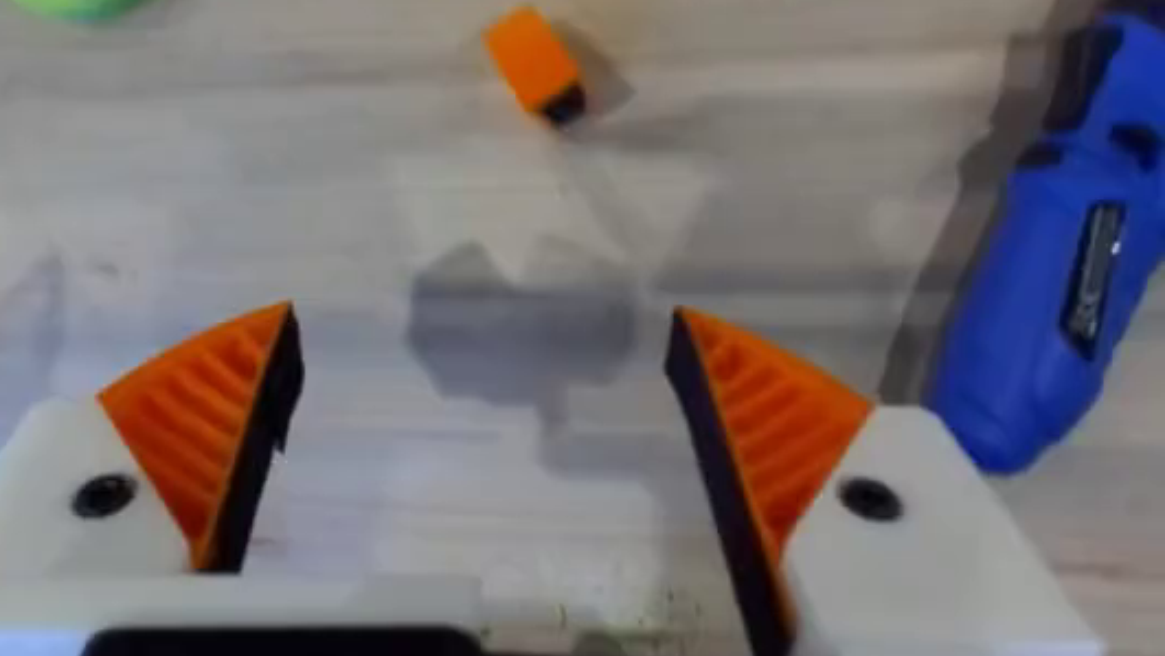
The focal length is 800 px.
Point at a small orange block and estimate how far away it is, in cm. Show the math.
Location: (538, 66)
Endpoints: (511, 87), (568, 49)
Span in the image = sqrt((568 - 511)^2 + (87 - 49)^2) = 69 px
Physical span ≈ 2.0 cm
Distance from the camera = focal length * physical span / span in the image = 800 * 2.0 / 69 = 23.2 cm
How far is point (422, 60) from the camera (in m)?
0.33
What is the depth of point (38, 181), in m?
0.36
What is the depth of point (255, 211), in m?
0.34
